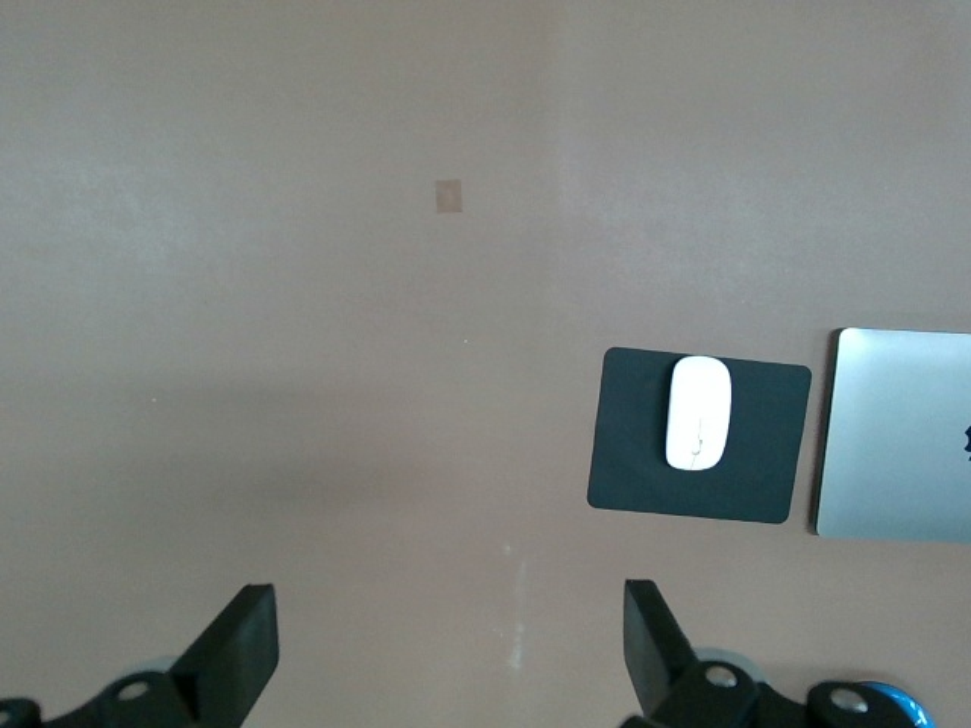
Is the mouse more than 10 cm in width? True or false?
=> false
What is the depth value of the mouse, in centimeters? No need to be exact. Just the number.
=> 56
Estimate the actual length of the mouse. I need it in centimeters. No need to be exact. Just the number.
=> 11
